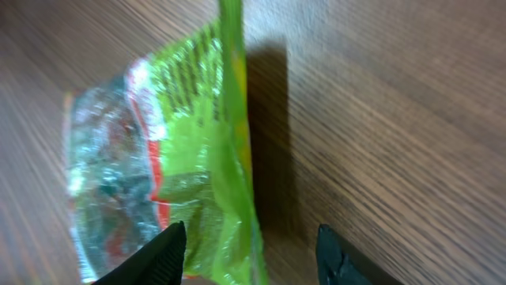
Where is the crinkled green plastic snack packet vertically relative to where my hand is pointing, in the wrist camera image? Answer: Up 0.2 inches.
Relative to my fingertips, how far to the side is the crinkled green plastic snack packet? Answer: Left 1.9 inches.
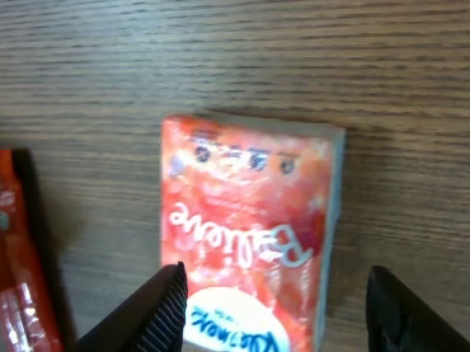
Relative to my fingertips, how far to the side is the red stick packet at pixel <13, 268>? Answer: Left 4.4 inches.
